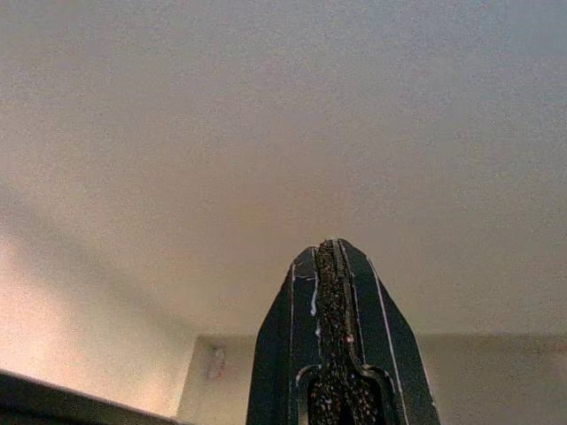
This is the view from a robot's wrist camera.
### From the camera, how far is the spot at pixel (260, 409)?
Somewhere near 0.063 m.

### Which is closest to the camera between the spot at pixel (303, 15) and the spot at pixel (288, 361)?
The spot at pixel (288, 361).

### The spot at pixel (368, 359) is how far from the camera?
Roughly 0.065 m.

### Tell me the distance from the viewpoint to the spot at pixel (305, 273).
0.084 m or so.

